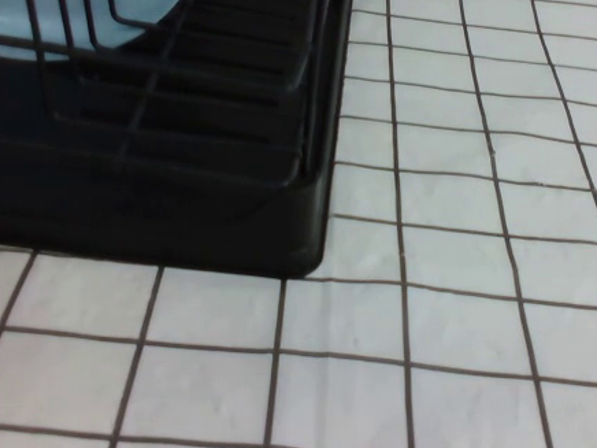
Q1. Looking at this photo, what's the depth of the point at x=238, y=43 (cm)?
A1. About 48.9 cm.

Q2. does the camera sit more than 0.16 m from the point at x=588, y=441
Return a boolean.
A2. True

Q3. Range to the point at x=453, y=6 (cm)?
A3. It's about 57.5 cm away.

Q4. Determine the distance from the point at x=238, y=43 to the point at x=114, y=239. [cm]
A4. 17.8 cm

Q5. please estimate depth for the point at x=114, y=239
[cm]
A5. About 35.9 cm from the camera.

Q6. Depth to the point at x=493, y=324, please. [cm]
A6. Looks like 35.7 cm.

